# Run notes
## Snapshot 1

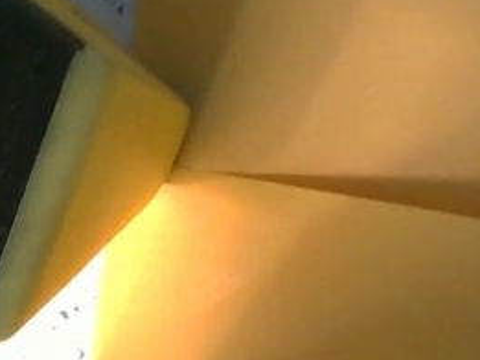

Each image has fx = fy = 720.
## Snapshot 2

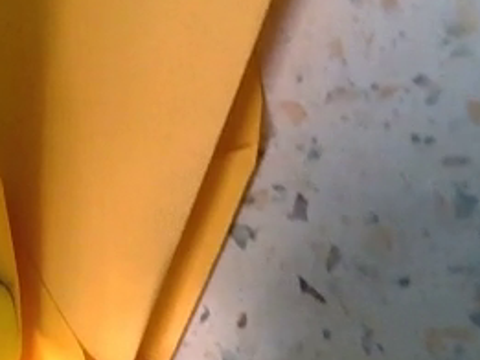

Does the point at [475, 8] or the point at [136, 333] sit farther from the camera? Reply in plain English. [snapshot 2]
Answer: the point at [136, 333]
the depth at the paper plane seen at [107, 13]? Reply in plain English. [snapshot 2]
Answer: Roughly 9.5 cm from the viewpoint.
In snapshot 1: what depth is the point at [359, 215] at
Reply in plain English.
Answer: The depth is 8.9 cm.
